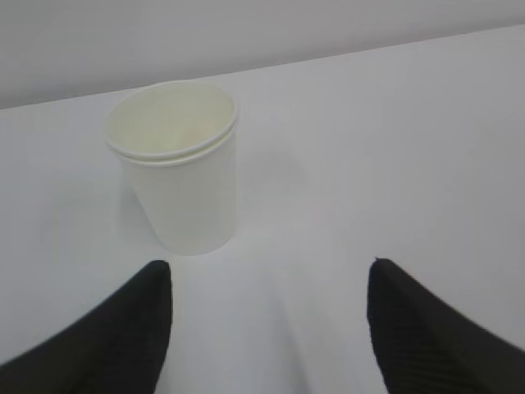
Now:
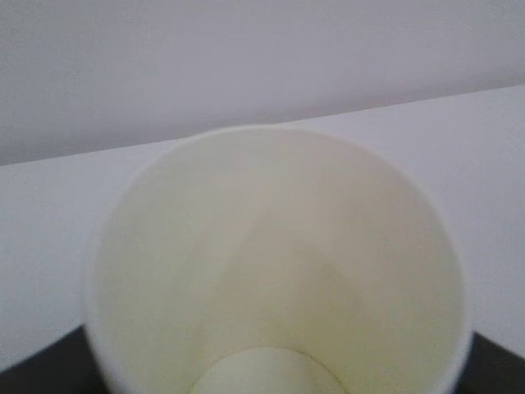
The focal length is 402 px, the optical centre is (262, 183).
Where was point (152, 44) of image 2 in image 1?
[158, 20]
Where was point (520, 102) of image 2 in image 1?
[422, 51]
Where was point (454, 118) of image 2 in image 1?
[367, 65]
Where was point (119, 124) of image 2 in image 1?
[139, 74]
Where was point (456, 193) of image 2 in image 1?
[343, 114]
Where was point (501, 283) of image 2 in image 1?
[344, 157]
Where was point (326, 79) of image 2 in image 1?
[282, 38]
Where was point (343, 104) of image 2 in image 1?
[297, 56]
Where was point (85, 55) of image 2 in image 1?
[116, 29]
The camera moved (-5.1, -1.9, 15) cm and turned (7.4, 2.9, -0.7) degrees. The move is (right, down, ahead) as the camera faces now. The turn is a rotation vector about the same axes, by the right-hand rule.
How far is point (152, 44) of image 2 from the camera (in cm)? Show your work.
Match in image 1: (158, 20)
Lens distortion: small
Corrected for the turn = (158, 20) rotated by (-7.4, -2.9, 0.7) degrees = (143, 75)
Parallax in y = 75 - 44 = 31 px
Pixels from centre = 75 - 183 = -108 px
Depth = (focal length * move down - pixels from centre * move ahead) / parallax = (402 * (-1.9) - (-108) * 15) / 31 = (-763.8 - (-1620)) / 31 = 856.2 / 31 = 27.6 cm
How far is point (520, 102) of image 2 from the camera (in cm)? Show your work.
Match in image 1: (422, 51)
Lens distortion: small
Corrected for the turn = (422, 51) rotated by (-7.4, -2.9, 0.7) degrees = (395, 110)
Parallax in x = 395 - 520 = -125 px
Pixels from centre = 395 - 262 = 133 px
Depth = (focal length * move right - pixels from centre * move ahead) / parallax = (402 * (-5.1) - 133 * 15) / (-125) = (-2050.2 - 1995) / (-125) = -4045.2 / (-125) = 32.4 cm
